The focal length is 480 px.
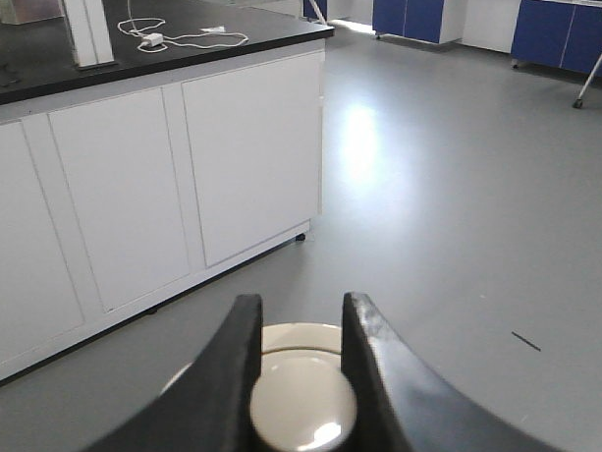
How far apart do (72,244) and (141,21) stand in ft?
2.76

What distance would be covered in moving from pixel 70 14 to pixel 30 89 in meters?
0.20

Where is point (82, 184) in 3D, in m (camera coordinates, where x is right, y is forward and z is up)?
(-0.563, 1.254, 0.108)

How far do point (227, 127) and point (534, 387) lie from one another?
112.7cm

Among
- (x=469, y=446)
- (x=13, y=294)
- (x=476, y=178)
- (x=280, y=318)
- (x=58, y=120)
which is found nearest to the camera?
(x=469, y=446)

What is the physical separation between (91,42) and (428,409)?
4.245ft

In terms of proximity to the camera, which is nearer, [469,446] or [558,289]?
[469,446]

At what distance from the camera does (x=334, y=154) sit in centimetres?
261.6

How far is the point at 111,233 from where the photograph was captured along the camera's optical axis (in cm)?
136.5

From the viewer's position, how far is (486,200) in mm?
2159

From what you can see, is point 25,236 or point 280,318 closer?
point 25,236

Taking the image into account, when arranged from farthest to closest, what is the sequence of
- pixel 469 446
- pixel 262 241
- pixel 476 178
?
pixel 476 178 → pixel 262 241 → pixel 469 446

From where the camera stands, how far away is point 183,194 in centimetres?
146.3

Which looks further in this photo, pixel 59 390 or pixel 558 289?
pixel 558 289

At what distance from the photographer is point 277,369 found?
96 mm

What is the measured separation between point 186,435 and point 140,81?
1.29 metres

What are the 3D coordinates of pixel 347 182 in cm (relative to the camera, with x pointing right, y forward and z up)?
(22.4, 234.0, 21.2)

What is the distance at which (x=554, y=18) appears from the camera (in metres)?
3.48

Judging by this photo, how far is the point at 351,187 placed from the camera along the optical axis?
230.1cm

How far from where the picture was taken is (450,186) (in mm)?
2280

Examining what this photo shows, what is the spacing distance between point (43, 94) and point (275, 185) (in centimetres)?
79.3

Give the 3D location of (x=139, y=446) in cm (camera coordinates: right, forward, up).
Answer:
(-2.1, 6.5, -2.9)

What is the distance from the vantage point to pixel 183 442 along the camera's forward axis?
66mm
